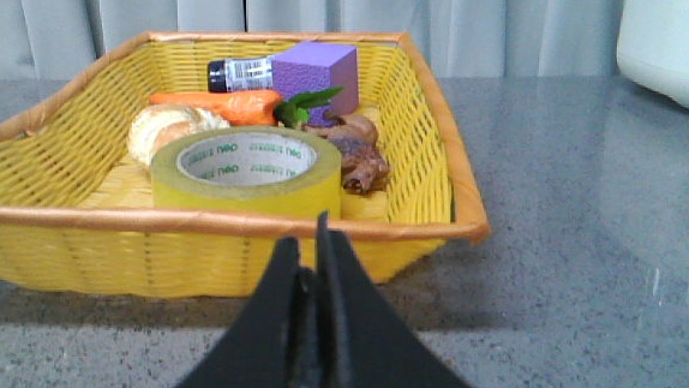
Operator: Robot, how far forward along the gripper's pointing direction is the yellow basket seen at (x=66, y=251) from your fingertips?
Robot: 14.5 centimetres
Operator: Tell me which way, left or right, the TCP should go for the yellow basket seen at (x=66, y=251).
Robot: Left
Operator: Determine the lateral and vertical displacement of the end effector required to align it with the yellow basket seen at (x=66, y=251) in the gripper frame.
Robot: Left: 11.6 centimetres, down: 8.9 centimetres
